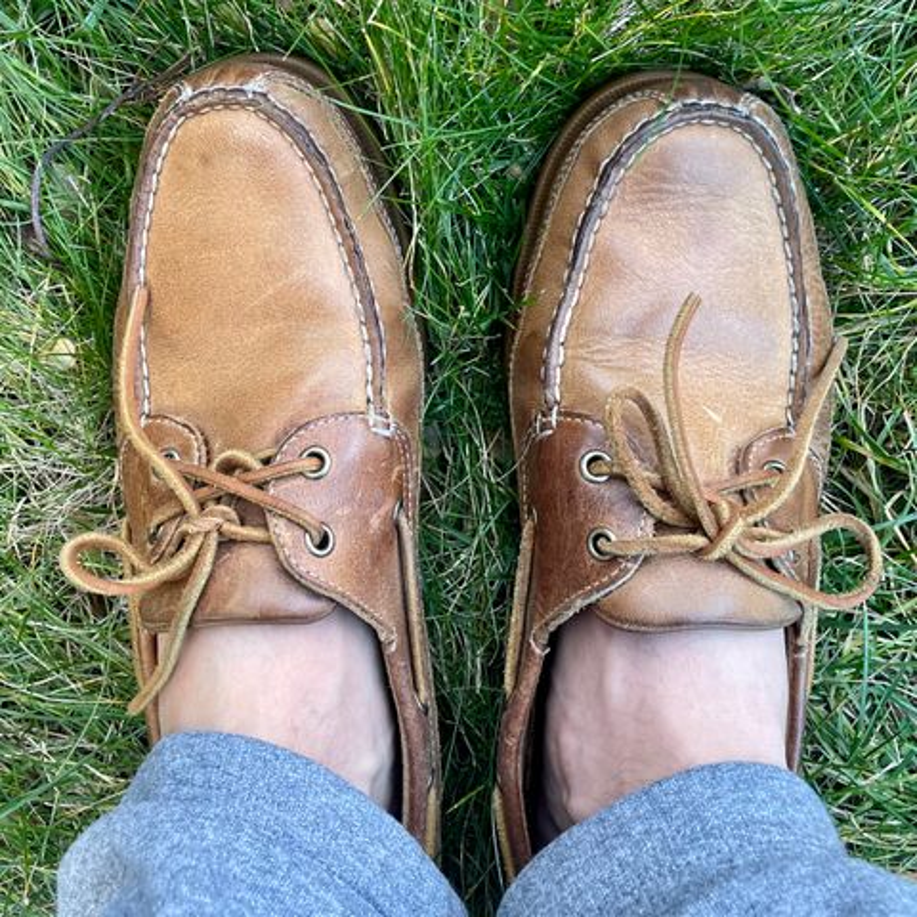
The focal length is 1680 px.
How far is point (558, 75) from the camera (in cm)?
57.0
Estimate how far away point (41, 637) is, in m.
0.631
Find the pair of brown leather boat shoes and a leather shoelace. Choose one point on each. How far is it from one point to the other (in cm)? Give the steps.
Pair of brown leather boat shoes: pixel (595, 388), depth ≈ 56.6 cm
Leather shoelace: pixel (184, 512), depth ≈ 56.2 cm
Gap in the image plane ≈ 14.4 cm
Depth gap = 56.6 - 56.2 = 0.4 cm
Total distance = √(gap in the image plane² + depth gap²) = √(14.4² + 0.4²) = 14.4 cm
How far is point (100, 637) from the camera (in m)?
0.629
